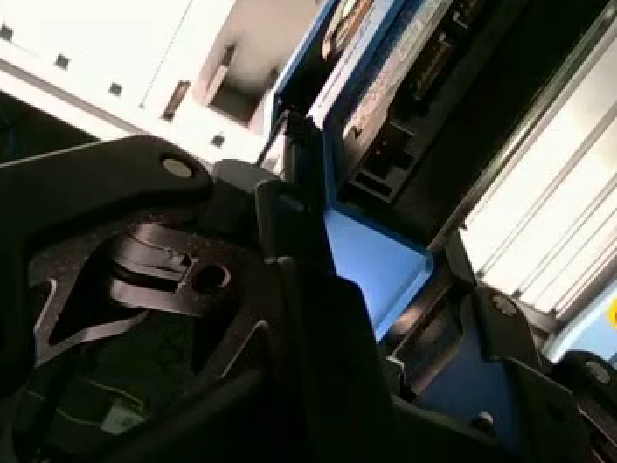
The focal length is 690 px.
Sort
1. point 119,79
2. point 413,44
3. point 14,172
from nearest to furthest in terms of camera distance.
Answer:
1. point 14,172
2. point 413,44
3. point 119,79

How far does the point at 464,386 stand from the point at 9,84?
0.459 meters

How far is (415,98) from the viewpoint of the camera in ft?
0.414

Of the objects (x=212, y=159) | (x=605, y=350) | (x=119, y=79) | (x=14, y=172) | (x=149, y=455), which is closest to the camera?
(x=149, y=455)

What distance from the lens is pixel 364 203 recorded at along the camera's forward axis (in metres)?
0.134

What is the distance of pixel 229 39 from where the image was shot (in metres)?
0.466

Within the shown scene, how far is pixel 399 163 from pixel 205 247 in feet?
0.144

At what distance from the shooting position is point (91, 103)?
49.6 centimetres

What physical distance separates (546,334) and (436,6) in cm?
52.6

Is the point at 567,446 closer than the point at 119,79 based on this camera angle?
Yes

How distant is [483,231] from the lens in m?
0.549

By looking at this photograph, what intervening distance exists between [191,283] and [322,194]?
0.109 ft

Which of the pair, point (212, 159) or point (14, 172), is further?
point (212, 159)

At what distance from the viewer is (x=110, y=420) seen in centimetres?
172.4

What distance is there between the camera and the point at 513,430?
92 millimetres

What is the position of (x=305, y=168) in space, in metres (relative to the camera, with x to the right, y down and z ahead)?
(-0.001, -0.012, 0.135)

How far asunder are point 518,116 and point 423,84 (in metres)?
0.018

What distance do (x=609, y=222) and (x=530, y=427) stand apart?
50.2 centimetres

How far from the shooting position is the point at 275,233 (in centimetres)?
10.5

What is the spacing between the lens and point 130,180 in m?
0.099

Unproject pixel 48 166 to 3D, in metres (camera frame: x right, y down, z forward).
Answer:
(-0.035, -0.009, 0.093)

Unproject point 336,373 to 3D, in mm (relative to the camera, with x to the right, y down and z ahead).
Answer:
(3, 17, 82)

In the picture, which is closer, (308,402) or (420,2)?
(308,402)
